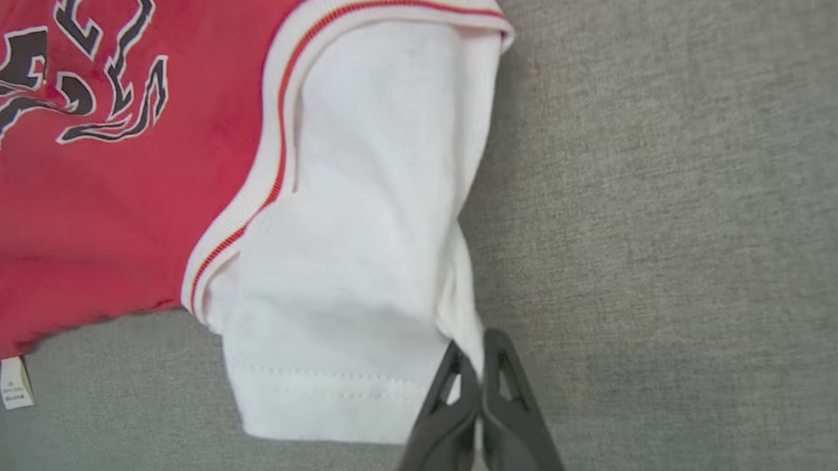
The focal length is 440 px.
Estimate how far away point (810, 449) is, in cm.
10.5
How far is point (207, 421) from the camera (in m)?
0.177
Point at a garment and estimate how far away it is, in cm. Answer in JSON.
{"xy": [99, 163], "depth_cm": 17.8}
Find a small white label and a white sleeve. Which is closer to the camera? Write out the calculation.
Small white label: at (12, 382), depth ≈ 24.8 cm
White sleeve: at (393, 79), depth ≈ 10.2 cm
Compare the depths: 10.2 < 24.8
Closer to the camera: white sleeve
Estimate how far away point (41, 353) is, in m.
0.231
